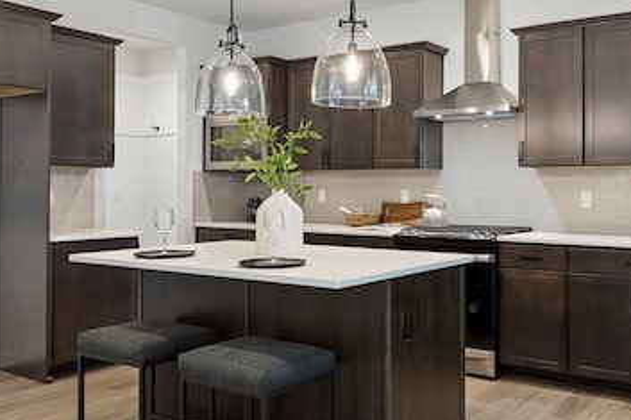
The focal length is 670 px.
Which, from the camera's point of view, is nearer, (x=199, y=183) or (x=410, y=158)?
(x=410, y=158)

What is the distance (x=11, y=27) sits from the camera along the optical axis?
172 inches

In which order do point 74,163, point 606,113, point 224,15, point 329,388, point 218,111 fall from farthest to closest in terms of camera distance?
point 224,15 → point 74,163 → point 606,113 → point 218,111 → point 329,388

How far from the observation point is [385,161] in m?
5.31

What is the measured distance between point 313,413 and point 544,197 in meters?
2.74

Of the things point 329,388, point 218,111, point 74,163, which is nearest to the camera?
point 329,388

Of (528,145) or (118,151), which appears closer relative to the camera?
(528,145)

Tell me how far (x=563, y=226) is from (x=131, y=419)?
308cm

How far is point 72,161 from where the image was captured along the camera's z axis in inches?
194

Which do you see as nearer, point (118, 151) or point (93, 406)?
point (93, 406)

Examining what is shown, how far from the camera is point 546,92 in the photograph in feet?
14.5

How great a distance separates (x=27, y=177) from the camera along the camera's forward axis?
15.3ft

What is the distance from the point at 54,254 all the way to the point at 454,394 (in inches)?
111

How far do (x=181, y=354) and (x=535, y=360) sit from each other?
239 cm

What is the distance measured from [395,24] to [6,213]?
324cm

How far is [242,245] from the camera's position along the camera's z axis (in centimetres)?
369

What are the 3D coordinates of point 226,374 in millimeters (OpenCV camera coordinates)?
(-309, 584, 2452)

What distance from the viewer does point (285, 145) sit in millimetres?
3028

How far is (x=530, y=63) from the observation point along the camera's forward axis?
4478 millimetres

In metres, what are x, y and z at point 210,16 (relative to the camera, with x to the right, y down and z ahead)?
(-0.93, -1.73, 6.11)

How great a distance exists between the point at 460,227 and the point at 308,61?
2.05m

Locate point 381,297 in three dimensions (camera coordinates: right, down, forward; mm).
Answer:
(257, 335, 2550)

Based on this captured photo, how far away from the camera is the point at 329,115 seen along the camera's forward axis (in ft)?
18.7
